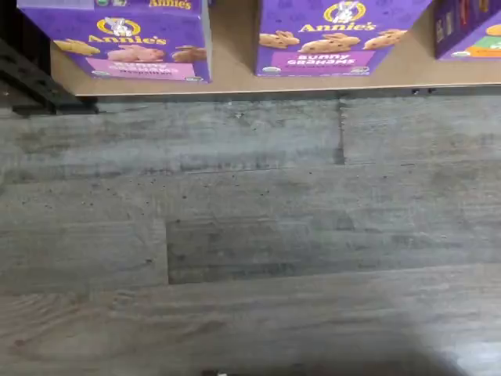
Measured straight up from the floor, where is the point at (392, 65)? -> about 6.8 cm
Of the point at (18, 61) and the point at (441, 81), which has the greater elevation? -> the point at (18, 61)
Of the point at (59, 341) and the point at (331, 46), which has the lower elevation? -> the point at (59, 341)
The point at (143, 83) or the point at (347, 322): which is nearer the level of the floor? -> the point at (347, 322)
